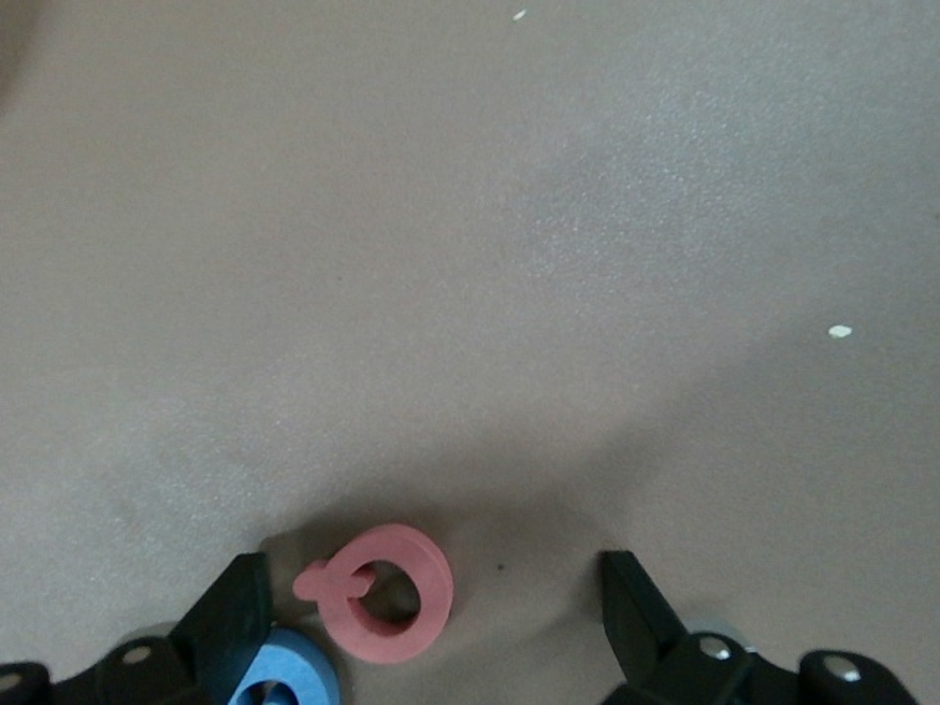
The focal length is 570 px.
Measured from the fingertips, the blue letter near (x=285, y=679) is 48 mm away.
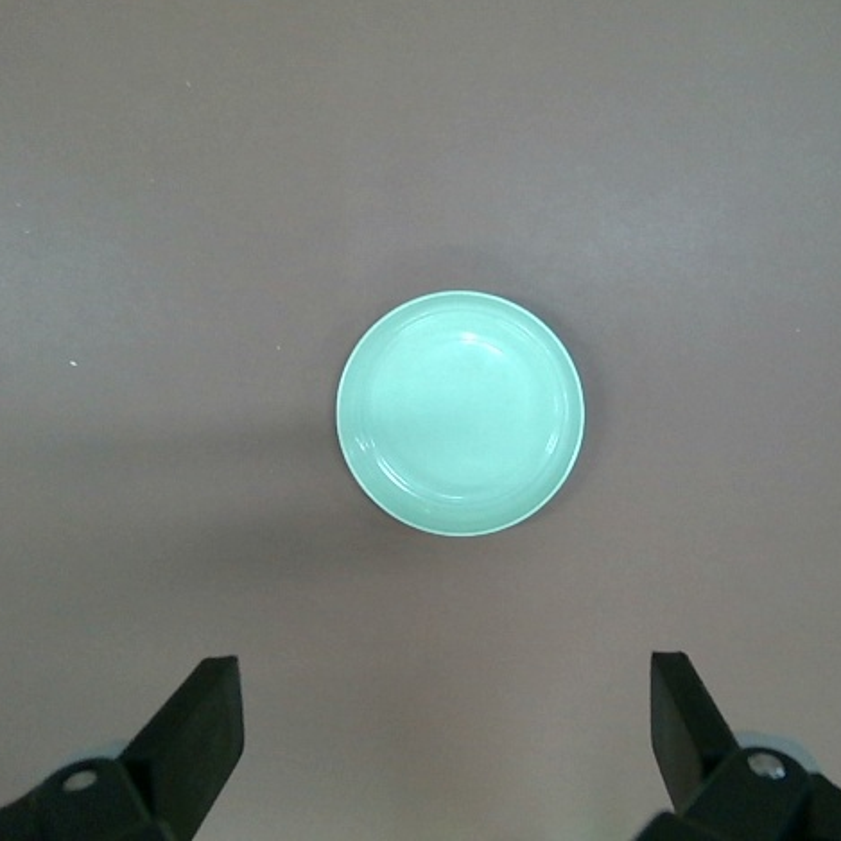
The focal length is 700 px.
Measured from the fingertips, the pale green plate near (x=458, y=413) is 414 mm away.
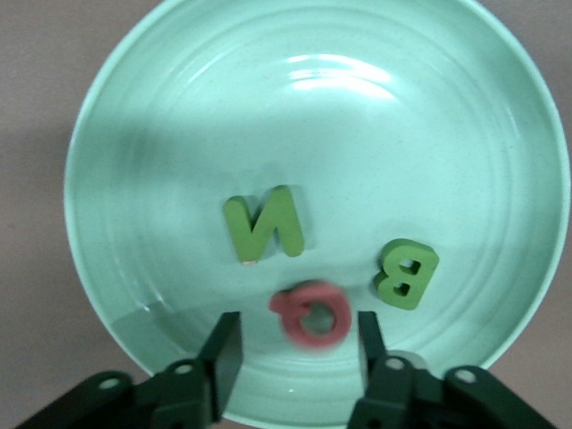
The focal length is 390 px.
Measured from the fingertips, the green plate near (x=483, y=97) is 123 mm away.
